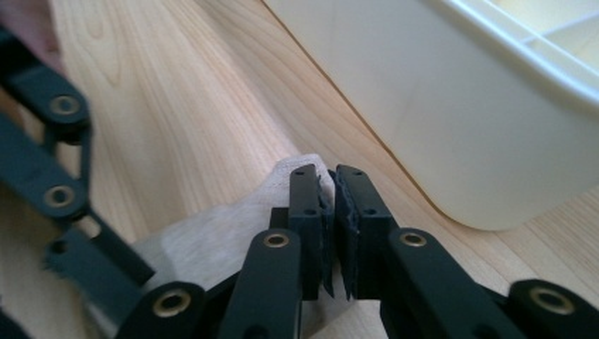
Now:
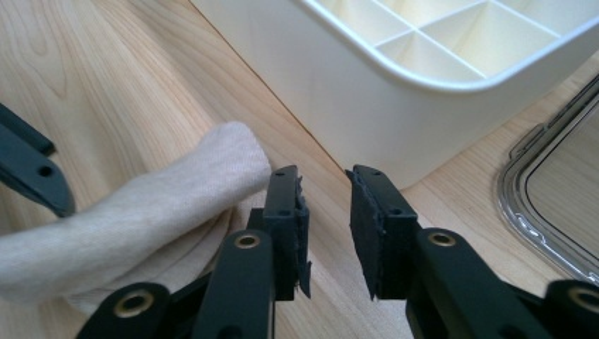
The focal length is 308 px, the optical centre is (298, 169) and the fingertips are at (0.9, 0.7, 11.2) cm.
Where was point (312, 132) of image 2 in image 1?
[392, 149]
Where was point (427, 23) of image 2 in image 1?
[551, 29]
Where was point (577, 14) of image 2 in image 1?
out of view
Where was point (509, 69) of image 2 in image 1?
out of view
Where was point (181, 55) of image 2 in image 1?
[241, 47]
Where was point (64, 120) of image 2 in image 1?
[115, 111]
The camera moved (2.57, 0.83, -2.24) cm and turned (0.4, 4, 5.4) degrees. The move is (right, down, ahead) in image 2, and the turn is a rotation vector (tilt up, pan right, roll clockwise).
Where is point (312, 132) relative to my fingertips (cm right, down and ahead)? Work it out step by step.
Match in image 1: (392, 149)
Lens distortion: small
Without the rotation = (392, 149) rotated by (-0.4, -4, -5.4) degrees = (367, 144)
Disparity in x = 367 - 312 = 55 px
Pixels from centre = 367 - 298 = 69 px
Depth = (focal length * move right - pixels from centre * move ahead) / disparity = (308 * 2.57 - 69 * (-2.24)) / 55 = (791.56 - (-154.56)) / 55 = 946.12 / 55 = 17.2 cm
Right of the camera = (x - centre x) * depth / focal length = (312 - 298) * 17.2 / 308 = 0.8 cm
Down from the camera = (y - centre y) * depth / focal length = (132 - 169) * 17.2 / 308 = -2.1 cm
From the fingertips = (right, down, depth) - fingertips = (0.8, -2.1, 17.2) - (0.9, 0.7, 11.2) = (-0.1, -2.8, 6.0) cm
Between the fingers? no
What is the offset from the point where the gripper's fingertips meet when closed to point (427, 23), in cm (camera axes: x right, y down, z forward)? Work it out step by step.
Match in image 1: (551, 29)
Lens distortion: small
Without the rotation = (551, 29) rotated by (-0.4, -4, -5.4) degrees = (503, 18)
Disparity in x = 503 - 427 = 76 px
Pixels from centre = 503 - 298 = 205 px
Depth = (focal length * move right - pixels from centre * move ahead) / disparity = (308 * 2.57 - 205 * (-2.24)) / 76 = (791.56 - (-459.2)) / 76 = 1250.76 / 76 = 16.5 cm
Right of the camera = (x - centre x) * depth / focal length = (427 - 298) * 16.5 / 308 = 6.9 cm
Down from the camera = (y - centre y) * depth / focal length = (23 - 169) * 16.5 / 308 = -7.8 cm
From the fingertips = (right, down, depth) - fingertips = (6.9, -7.8, 16.5) - (0.9, 0.7, 11.2) = (6.0, -8.5, 5.3) cm
Between the fingers? no
